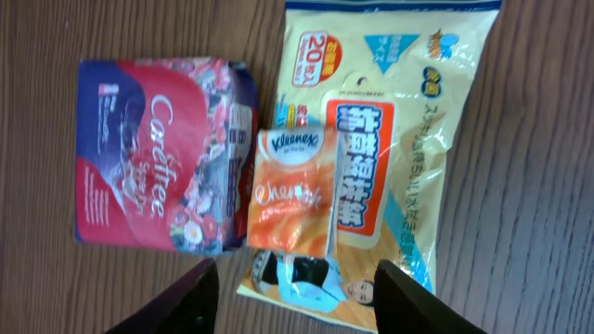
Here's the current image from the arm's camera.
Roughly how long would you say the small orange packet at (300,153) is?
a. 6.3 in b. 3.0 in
b
